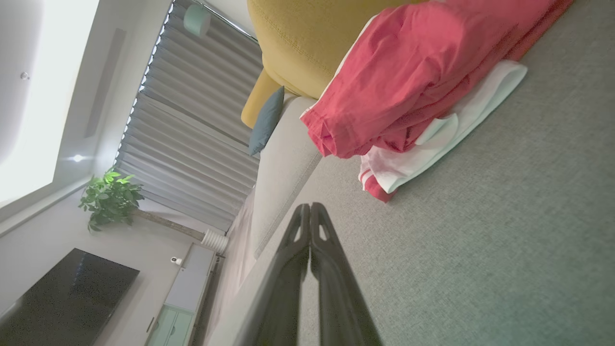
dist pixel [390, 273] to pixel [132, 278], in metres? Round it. 3.25 metres.
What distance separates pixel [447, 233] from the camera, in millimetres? 163 millimetres.
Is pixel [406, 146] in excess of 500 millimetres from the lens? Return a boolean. False
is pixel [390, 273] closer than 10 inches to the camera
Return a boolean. True
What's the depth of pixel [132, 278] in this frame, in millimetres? 2580 millimetres.
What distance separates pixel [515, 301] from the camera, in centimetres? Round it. 12 centimetres.
